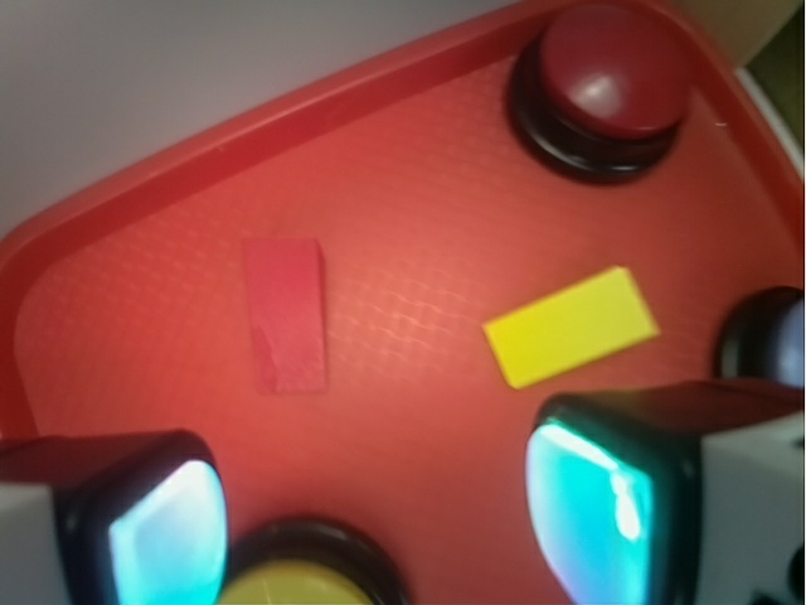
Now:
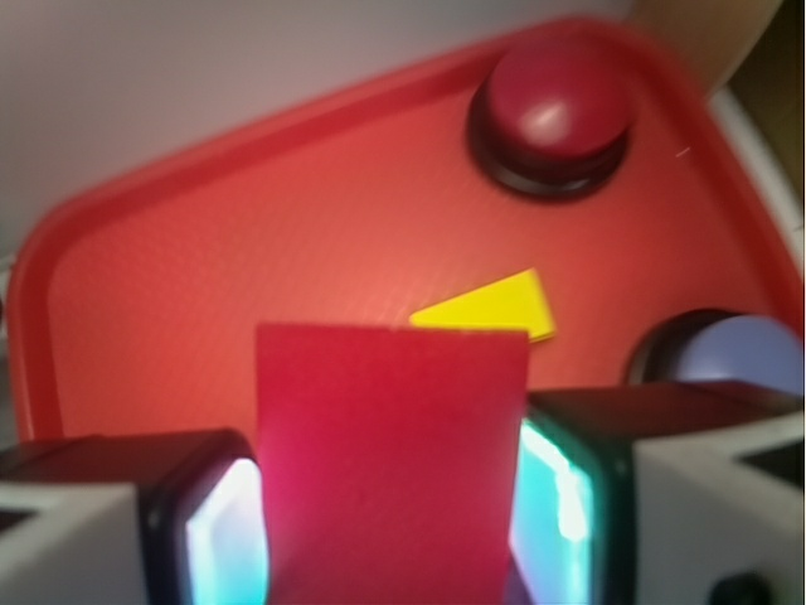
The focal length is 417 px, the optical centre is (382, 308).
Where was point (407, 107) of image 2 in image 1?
[438, 82]
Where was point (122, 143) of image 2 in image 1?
[94, 144]
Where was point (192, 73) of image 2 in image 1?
[184, 49]
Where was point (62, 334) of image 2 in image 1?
[46, 394]
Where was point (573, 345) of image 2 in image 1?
[654, 339]
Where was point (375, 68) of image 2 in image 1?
[400, 37]
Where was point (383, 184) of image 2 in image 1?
[424, 174]
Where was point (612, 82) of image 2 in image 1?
[672, 51]
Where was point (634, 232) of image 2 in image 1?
[694, 211]
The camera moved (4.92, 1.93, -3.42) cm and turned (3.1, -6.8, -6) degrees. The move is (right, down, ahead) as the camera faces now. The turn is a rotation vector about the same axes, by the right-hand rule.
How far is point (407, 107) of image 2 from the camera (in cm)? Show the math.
Same point in image 1: (438, 82)
Lens distortion: small
With the camera's turn undone = (438, 82) rotated by (-3.1, 6.8, 6) degrees = (510, 114)
Disparity in x = 510 - 407 = 103 px
Pixels from centre = 510 - 382 = 128 px
Depth = (focal length · move right - pixels from centre · move ahead) / disparity = (417 · 4.92 - 128 · (-3.42)) / 103 = (2051.64 - (-437.76)) / 103 = 2489.4 / 103 = 24.2 cm
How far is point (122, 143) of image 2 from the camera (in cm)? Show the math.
Same point in image 1: (94, 144)
Lens distortion: too large to triangulate
Depth by eye ≈ 22.5 cm
